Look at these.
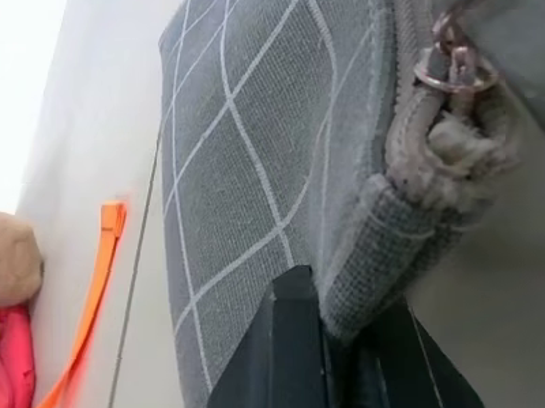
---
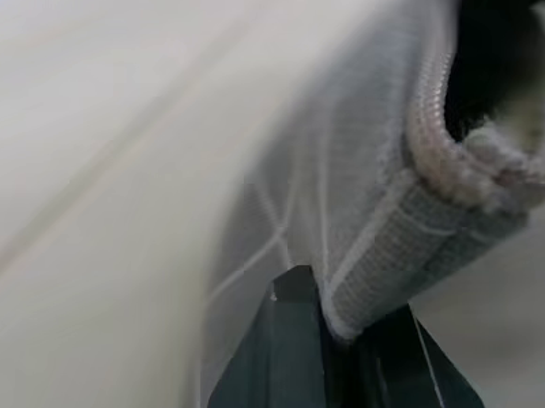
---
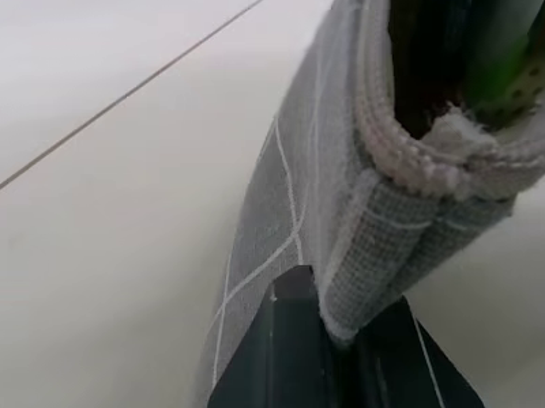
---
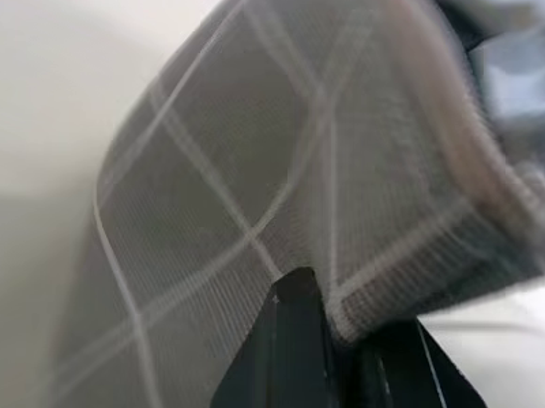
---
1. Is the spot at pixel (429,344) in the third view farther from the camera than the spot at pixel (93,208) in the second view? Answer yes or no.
no
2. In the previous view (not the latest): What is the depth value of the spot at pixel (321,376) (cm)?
6.1 cm
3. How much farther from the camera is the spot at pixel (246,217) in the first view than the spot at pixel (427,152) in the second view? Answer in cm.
6.8 cm
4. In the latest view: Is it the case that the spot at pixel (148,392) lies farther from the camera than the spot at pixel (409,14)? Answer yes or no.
yes
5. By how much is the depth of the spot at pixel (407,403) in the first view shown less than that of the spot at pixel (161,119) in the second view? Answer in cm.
29.5 cm
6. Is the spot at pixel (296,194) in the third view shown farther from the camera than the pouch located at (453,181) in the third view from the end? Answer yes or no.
yes
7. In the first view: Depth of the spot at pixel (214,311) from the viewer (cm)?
12.5 cm
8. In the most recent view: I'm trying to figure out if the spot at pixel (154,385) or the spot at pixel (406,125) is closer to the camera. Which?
the spot at pixel (406,125)
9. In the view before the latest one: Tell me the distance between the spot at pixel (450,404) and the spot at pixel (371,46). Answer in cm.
4.4 cm
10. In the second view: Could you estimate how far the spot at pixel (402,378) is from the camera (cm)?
6.2 cm
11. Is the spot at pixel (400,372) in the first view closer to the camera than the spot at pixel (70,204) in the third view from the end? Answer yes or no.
yes
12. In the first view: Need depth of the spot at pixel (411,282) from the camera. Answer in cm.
6.4 cm
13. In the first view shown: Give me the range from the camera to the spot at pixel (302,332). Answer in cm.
6.7 cm
